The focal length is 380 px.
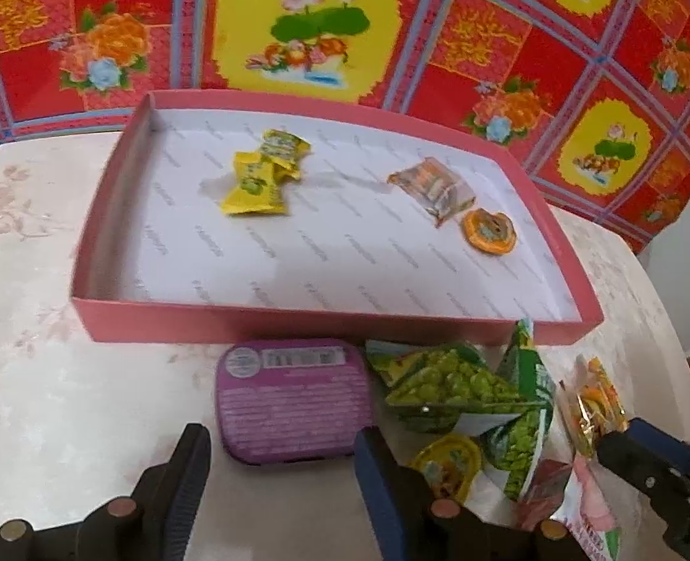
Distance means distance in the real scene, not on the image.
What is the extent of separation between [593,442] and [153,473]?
20.3 cm

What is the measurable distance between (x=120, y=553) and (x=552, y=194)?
41.8cm

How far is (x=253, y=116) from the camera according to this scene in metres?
0.240

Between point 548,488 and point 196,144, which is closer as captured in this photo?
point 548,488

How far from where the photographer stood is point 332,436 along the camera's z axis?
0.124 m

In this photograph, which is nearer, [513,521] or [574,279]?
[513,521]

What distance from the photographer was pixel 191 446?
0.302ft

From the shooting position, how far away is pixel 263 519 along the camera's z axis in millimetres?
112

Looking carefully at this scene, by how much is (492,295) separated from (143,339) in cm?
19.1

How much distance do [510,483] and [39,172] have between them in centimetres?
31.5

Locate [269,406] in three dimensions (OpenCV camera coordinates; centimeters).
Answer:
(-2.6, 4.3, 12.3)

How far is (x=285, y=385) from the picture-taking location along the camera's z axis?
5.10 inches

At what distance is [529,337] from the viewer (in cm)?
15.4

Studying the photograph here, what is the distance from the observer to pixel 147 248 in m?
0.166

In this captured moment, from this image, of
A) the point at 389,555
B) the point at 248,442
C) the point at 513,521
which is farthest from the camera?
the point at 513,521

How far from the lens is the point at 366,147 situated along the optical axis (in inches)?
10.85

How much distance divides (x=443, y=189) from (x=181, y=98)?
180 millimetres

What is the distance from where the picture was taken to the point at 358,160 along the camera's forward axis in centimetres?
26.0

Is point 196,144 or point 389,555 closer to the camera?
point 389,555

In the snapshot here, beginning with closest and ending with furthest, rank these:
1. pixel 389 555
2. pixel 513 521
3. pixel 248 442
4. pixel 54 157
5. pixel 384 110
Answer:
pixel 389 555
pixel 248 442
pixel 513 521
pixel 54 157
pixel 384 110

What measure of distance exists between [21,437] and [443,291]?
8.50 inches

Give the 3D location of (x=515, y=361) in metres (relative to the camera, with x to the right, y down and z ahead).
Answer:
(0.073, 0.031, 0.146)

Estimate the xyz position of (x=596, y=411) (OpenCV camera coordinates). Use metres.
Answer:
(0.142, 0.063, 0.166)
